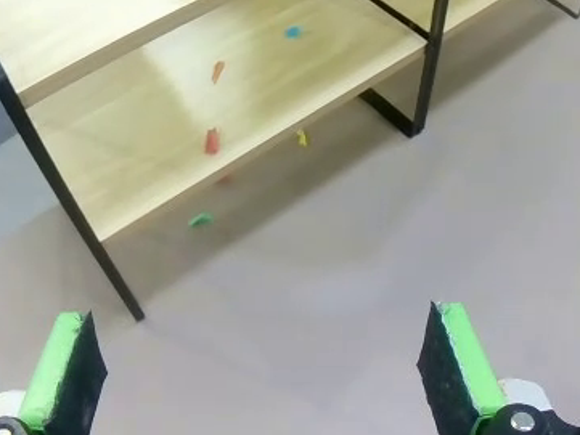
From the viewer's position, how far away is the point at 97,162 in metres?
0.53

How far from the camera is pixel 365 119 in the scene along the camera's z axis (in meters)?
0.76

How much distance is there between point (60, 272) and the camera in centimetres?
63.9

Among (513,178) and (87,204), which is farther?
(513,178)

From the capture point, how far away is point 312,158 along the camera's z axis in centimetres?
72.8

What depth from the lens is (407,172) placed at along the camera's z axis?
71.6cm

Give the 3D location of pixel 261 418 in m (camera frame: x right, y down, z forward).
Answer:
(-0.027, 0.200, 0.557)

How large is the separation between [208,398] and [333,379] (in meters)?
0.13

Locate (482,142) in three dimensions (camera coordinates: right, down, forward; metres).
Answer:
(0.258, -0.097, 0.745)

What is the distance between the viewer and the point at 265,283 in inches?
25.05

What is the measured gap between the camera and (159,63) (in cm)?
60.3

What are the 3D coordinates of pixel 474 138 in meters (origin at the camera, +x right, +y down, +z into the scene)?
(0.247, -0.102, 0.746)

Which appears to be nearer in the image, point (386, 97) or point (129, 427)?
point (129, 427)

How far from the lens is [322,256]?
2.145ft

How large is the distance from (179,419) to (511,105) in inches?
23.70

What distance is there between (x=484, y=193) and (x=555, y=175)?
111 mm

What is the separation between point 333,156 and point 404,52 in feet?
0.54

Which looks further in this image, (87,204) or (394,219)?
(394,219)

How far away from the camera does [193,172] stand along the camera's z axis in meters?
0.54

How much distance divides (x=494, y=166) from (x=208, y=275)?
385 millimetres

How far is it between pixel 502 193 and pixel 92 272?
0.50 meters
